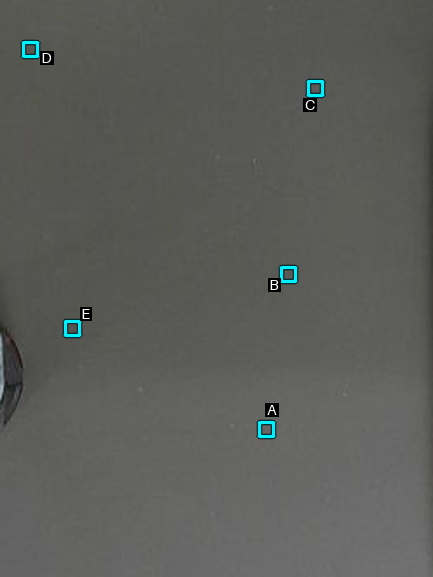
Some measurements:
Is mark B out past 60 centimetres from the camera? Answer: Nope.
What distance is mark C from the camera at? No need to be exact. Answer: Around 41 centimetres.
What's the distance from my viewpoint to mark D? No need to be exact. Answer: Depth: 38 centimetres.
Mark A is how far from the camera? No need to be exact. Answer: That's 38 centimetres.
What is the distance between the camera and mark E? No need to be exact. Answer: It's roughly 37 centimetres from the lens.
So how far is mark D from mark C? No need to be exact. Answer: Around 14 centimetres.
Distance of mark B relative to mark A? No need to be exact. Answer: The distance is about 8 centimetres.
